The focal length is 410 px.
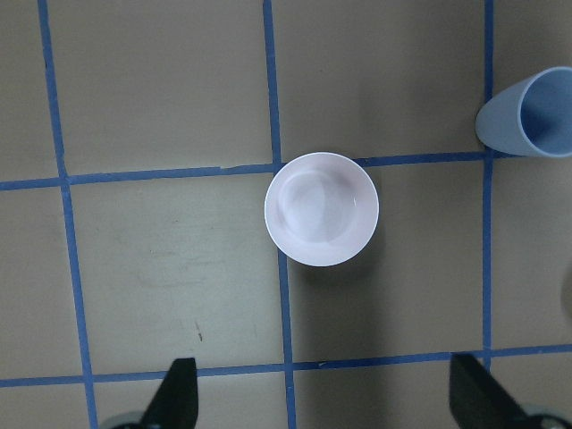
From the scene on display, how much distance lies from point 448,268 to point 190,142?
1.082 feet

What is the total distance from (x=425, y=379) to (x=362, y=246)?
0.660 ft

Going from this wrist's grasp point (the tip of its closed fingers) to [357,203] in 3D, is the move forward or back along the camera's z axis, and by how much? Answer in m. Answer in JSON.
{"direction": "forward", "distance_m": 0.298}

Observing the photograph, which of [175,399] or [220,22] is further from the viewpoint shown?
[220,22]

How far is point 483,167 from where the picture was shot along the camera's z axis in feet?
1.550

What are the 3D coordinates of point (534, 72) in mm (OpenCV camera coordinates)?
(274, -160, 461)

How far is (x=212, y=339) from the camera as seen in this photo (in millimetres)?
491

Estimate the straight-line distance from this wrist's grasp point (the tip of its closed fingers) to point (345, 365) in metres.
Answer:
0.365

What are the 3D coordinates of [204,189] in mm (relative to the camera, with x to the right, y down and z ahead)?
(-95, -31, 468)

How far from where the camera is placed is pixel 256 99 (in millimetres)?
457

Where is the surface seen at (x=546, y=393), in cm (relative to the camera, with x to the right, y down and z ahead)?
(31.9, 21.9, 50.9)

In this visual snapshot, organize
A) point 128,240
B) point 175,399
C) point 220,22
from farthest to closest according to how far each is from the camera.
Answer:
point 128,240 → point 220,22 → point 175,399

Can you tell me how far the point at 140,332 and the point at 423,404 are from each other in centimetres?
35.2

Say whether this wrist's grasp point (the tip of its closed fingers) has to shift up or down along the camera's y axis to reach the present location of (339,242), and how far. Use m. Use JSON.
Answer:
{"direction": "up", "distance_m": 0.028}

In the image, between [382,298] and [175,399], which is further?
[382,298]

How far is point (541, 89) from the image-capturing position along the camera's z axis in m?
0.407

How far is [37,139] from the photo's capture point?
1.498 feet

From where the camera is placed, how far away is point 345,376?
501 mm

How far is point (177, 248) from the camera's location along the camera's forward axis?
1.563 ft

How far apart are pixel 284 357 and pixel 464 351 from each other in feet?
0.712

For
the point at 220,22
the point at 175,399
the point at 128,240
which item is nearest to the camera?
the point at 175,399

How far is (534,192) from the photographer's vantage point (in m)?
0.478

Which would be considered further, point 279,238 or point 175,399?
point 279,238

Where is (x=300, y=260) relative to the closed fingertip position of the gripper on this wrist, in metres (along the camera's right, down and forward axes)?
(0.001, -0.011, 0.277)

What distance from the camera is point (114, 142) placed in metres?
0.459

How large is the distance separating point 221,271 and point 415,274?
227 millimetres

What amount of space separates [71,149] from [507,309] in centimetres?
53.7
